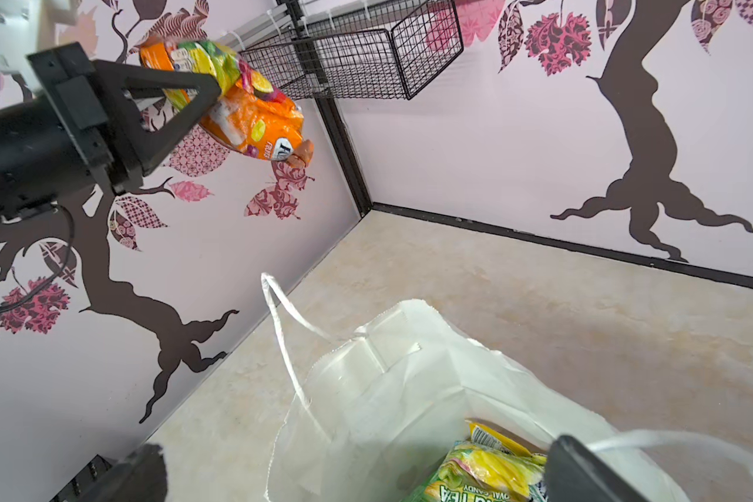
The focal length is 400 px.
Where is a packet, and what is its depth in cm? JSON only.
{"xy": [255, 118], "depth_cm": 30.6}
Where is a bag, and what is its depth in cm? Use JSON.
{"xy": [388, 400], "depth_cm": 36.0}
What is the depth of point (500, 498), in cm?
30.9
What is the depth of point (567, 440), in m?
0.088
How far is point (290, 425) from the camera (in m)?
0.294
